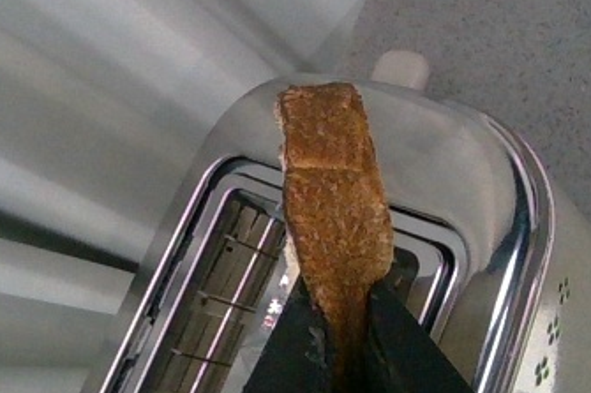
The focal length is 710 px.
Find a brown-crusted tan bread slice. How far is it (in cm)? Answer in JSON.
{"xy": [334, 192], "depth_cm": 9.7}
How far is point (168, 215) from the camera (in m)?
0.292
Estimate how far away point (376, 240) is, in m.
0.094
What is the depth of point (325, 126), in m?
0.102
